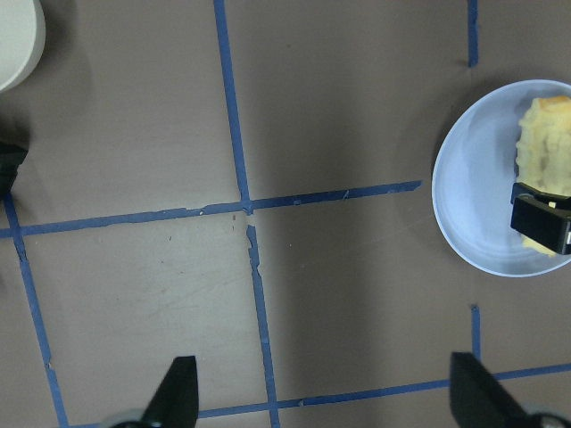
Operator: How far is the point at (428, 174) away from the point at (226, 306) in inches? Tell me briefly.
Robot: It's about 10.2 inches.
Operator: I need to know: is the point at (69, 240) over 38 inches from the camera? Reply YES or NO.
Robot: NO.
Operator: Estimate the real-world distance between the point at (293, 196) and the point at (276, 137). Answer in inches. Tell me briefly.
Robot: roughly 2.5 inches
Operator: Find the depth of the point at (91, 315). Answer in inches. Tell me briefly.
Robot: Roughly 17.7 inches from the viewpoint.
